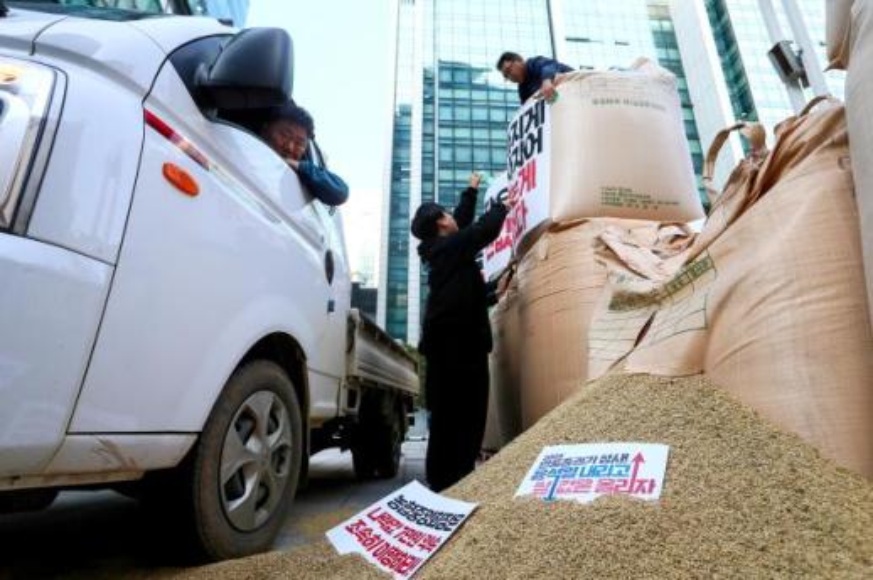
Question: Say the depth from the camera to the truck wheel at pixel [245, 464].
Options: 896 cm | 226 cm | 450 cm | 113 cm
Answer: 226 cm

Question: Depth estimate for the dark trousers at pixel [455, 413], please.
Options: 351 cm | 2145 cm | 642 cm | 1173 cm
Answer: 351 cm

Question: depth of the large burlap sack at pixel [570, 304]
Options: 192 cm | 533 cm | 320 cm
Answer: 320 cm

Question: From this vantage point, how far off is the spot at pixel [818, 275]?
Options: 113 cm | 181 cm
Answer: 181 cm

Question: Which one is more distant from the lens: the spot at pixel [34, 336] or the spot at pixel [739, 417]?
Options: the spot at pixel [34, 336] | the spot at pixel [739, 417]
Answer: the spot at pixel [739, 417]

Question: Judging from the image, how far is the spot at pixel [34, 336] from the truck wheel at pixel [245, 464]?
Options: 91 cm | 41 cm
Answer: 91 cm

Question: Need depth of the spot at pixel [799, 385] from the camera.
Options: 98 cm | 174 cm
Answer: 174 cm

